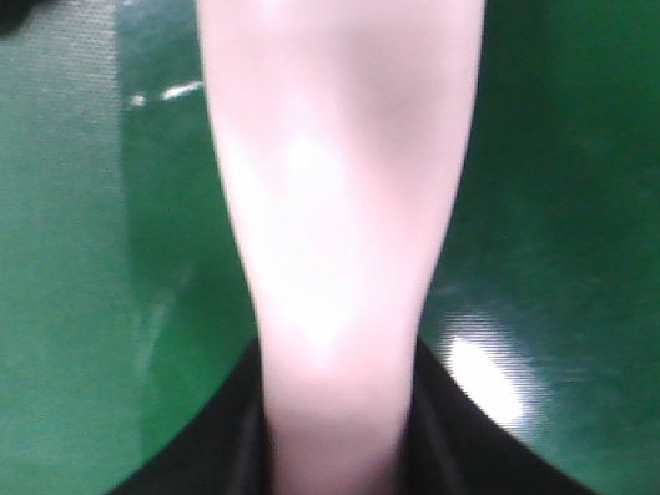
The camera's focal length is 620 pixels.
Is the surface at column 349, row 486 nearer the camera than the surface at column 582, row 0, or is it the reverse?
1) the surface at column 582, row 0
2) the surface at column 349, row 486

2

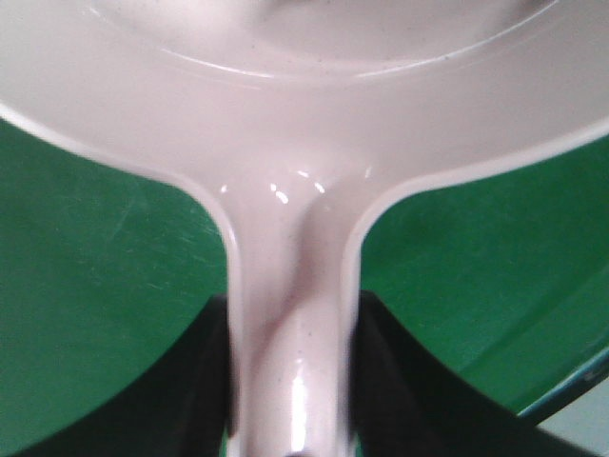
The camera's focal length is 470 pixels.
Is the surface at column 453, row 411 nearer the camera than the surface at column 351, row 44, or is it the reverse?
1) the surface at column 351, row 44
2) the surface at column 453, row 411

2

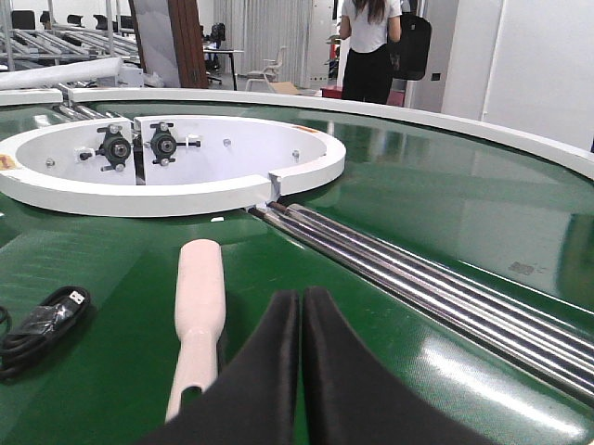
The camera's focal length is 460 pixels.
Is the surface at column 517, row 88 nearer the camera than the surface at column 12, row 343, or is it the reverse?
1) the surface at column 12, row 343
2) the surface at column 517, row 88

1

